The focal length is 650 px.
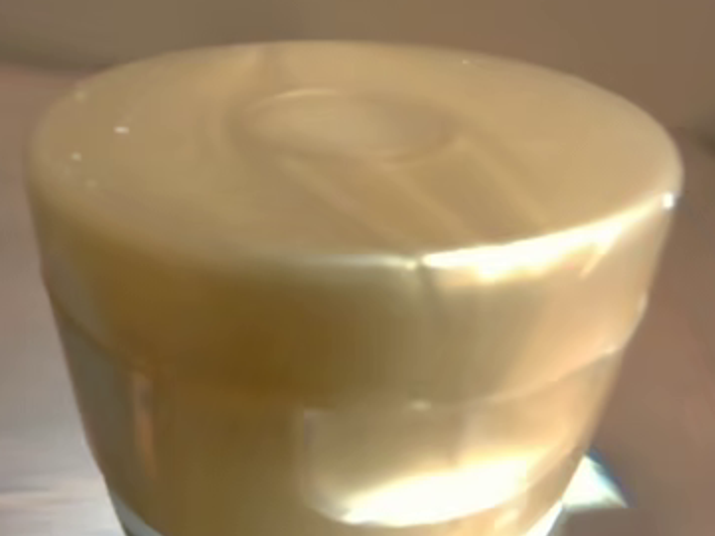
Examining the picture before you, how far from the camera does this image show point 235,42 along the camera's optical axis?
2.054 ft

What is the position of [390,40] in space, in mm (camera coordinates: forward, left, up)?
(677, -32, 233)

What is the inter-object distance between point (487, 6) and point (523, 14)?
0.047 m

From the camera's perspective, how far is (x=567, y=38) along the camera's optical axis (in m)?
0.736

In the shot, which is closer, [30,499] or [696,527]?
[30,499]

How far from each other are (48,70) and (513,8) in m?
0.462

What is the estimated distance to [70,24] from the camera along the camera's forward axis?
0.563m

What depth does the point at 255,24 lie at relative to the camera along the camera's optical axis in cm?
61.6

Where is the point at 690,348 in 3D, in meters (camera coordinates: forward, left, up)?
(0.811, -0.402, -0.099)

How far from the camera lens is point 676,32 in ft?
2.531

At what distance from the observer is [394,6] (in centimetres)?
63.9

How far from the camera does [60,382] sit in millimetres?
458

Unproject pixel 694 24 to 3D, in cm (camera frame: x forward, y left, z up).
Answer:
(76.9, -37.8, 27.4)

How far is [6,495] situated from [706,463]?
69.5 centimetres

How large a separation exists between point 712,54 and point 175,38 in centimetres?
64.1

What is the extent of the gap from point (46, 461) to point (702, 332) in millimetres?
770

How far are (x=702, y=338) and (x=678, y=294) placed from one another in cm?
6.1

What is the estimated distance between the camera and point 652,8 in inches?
28.68

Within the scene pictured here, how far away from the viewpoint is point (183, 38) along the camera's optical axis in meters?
0.609
